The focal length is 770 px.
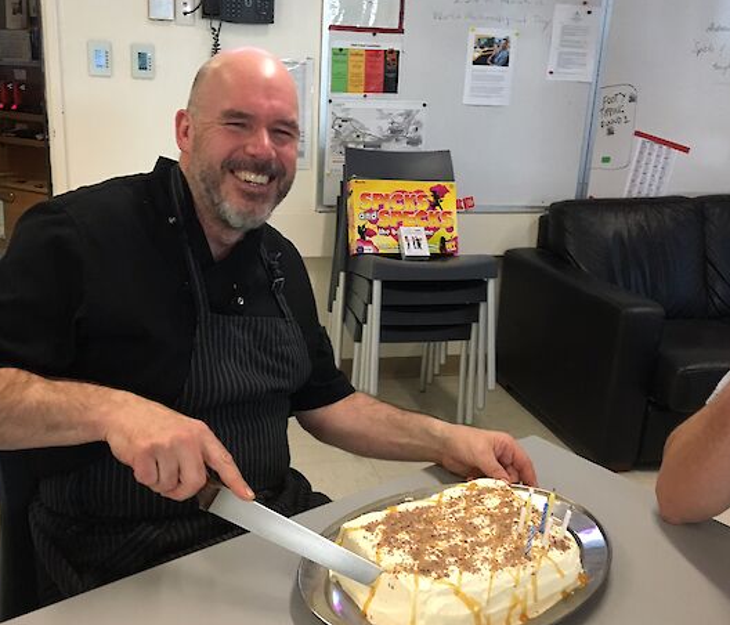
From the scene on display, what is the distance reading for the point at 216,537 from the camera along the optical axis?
3.61 feet

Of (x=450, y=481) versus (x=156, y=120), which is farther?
(x=156, y=120)

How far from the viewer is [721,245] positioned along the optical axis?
10.7 feet

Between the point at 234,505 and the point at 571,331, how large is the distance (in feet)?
7.29

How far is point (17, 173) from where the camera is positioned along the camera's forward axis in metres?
5.35

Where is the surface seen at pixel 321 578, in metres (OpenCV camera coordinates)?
(-0.05, 0.29, 0.84)

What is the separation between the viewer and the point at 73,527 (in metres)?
1.07

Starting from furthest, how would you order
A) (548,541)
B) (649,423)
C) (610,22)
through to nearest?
1. (610,22)
2. (649,423)
3. (548,541)

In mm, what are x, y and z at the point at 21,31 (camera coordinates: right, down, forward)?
(-2179, -1784, 4801)

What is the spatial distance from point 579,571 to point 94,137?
255 cm

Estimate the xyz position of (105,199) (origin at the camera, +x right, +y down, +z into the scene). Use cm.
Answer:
(-40, -17, 117)

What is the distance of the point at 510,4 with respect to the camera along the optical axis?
3096 mm

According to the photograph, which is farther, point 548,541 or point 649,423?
point 649,423

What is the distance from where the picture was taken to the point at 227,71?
1272 millimetres

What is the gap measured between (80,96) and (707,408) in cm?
252

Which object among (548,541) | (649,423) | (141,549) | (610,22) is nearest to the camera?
(548,541)

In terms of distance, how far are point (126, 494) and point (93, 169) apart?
6.96ft

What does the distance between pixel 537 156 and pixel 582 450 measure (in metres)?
1.27

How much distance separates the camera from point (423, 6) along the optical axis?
9.88 ft

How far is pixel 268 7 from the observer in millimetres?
2838

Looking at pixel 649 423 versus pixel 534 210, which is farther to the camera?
pixel 534 210

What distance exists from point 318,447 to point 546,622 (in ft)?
6.70

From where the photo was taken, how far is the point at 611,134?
3345mm
